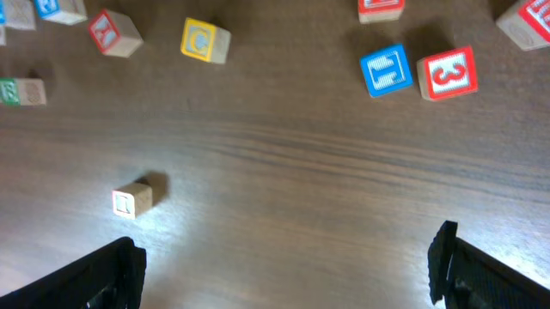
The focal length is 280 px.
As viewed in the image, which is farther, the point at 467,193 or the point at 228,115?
the point at 228,115

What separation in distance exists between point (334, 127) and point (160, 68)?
0.193 meters

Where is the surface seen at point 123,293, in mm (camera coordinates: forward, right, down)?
(87, -47, 44)

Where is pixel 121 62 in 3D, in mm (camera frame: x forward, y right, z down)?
(308, -168, -102)

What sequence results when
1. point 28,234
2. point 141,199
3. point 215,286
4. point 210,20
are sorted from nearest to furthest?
point 210,20 < point 141,199 < point 215,286 < point 28,234

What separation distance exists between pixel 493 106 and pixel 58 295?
0.275 m

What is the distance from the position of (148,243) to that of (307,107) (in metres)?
0.273

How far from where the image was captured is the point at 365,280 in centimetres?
28.2

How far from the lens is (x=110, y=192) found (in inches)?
14.22

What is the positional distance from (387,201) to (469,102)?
0.345 ft

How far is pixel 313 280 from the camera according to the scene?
11.82 inches

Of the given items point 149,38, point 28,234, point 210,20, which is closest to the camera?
point 210,20

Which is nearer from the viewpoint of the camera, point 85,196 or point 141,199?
point 141,199

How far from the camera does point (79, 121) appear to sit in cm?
34.8

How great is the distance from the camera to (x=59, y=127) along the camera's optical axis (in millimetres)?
361

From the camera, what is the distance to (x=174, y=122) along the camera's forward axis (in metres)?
0.305

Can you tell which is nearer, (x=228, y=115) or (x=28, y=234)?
(x=228, y=115)

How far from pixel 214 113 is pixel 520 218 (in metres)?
0.286

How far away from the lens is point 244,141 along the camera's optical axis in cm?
28.5

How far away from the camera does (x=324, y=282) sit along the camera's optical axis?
0.974ft

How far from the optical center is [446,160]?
0.233 meters

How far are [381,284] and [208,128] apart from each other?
0.238 m

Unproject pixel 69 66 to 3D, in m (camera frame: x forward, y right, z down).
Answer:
(0.332, -0.245, -0.105)
